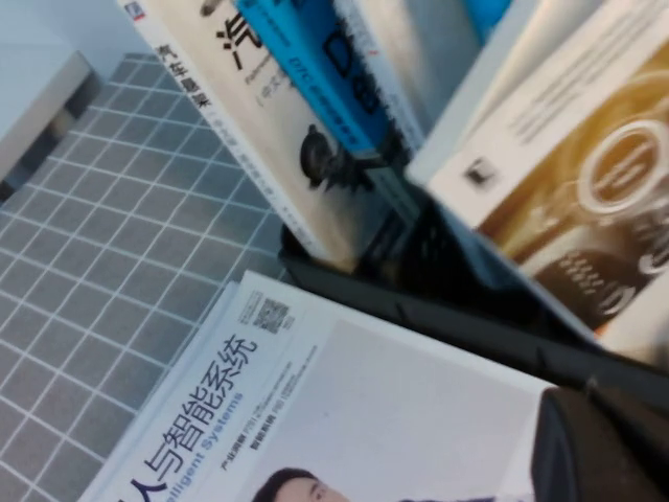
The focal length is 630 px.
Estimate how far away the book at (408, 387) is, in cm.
40.4
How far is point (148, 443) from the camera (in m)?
0.409
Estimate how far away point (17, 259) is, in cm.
62.7
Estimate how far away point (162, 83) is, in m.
0.730
